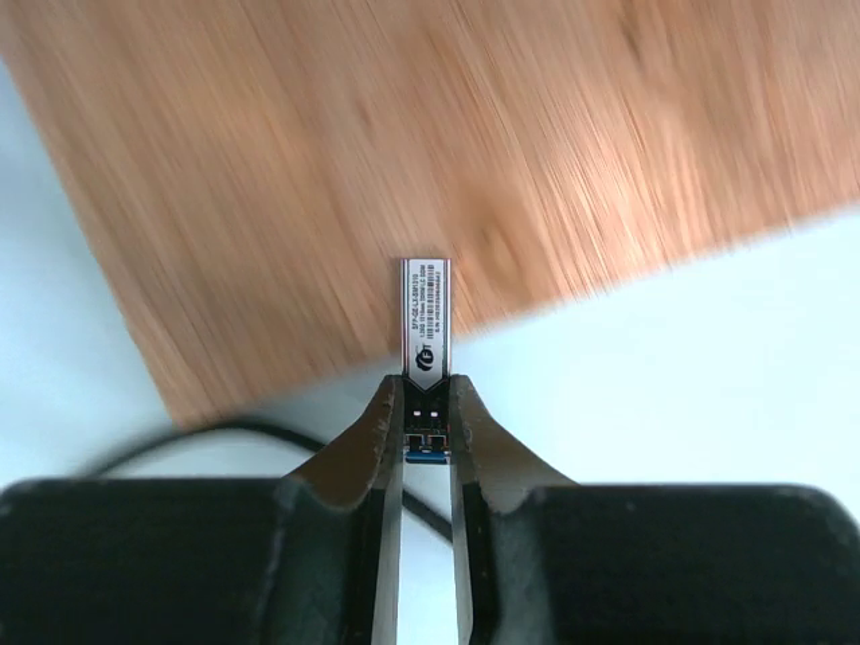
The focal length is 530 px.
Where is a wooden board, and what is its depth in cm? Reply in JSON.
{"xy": [255, 151], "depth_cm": 14.3}
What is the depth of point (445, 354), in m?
0.147
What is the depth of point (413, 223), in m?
0.145
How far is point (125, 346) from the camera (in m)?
0.168
